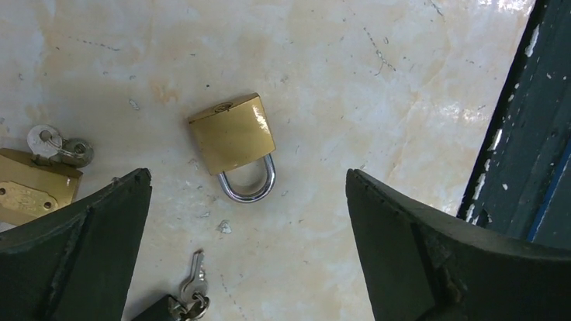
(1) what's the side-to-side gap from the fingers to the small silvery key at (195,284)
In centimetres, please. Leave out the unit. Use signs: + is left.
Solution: +3.1
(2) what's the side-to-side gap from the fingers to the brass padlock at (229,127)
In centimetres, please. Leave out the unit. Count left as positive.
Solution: +0.9
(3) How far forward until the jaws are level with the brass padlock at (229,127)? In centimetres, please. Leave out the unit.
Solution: 2.5
